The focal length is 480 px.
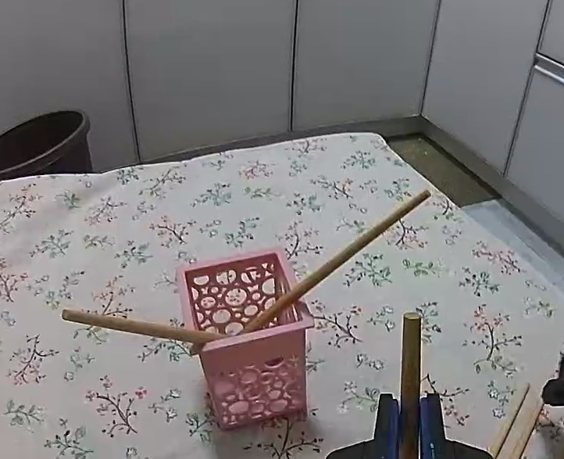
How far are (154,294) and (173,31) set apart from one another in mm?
765

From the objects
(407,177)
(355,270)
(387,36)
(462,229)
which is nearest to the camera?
(355,270)

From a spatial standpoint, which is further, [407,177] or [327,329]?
[407,177]

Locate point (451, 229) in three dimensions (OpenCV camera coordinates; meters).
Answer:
(0.188, -0.002, 0.514)

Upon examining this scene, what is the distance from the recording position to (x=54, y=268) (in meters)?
0.478

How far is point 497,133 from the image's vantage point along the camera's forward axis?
1.063m

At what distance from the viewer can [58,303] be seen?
43.8 centimetres

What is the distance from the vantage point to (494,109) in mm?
1054

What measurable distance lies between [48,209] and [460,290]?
1.570 feet

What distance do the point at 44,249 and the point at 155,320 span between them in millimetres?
189

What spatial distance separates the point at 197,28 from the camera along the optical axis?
40.21 inches

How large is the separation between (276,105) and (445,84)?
17.93 inches

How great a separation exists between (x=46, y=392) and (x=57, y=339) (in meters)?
0.058

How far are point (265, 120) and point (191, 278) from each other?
943 mm

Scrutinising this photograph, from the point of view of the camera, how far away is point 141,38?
988 millimetres

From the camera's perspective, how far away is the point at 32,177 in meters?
0.567

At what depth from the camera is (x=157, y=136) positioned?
1.136 m

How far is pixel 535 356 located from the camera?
1.187ft

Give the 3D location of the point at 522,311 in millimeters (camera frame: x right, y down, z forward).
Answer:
(224, 75, 408)

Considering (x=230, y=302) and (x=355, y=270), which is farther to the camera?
(x=355, y=270)

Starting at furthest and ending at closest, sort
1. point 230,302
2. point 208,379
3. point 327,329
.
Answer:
point 327,329 > point 230,302 > point 208,379

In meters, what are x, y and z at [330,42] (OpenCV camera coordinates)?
(0.098, -0.468, 1.145)

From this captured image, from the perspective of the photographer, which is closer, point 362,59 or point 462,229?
point 462,229
